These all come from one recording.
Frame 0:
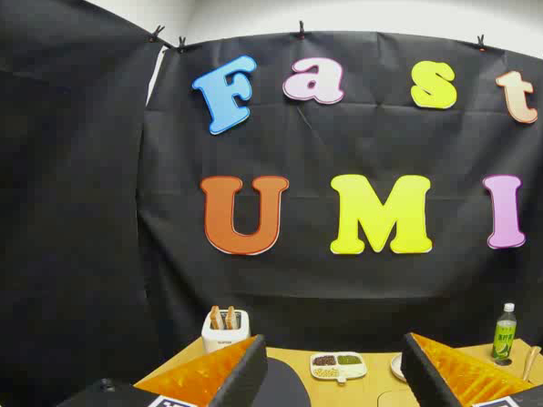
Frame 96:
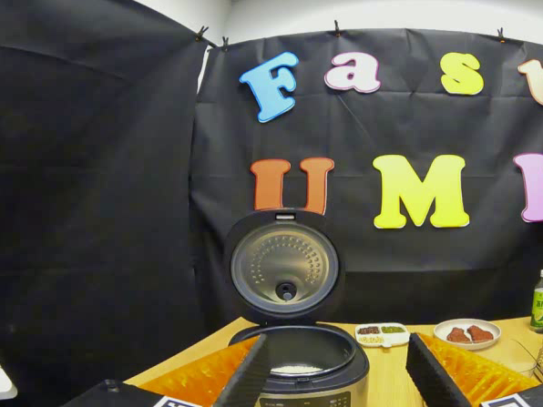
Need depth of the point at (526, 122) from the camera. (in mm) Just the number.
748
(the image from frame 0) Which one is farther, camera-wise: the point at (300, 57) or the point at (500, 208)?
point at (300, 57)
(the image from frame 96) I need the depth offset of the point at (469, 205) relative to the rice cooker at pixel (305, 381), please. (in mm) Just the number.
501
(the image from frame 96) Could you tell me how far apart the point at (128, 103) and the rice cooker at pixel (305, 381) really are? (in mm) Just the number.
1055
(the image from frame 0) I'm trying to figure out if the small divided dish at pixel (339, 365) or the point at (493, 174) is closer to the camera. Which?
small divided dish at pixel (339, 365)
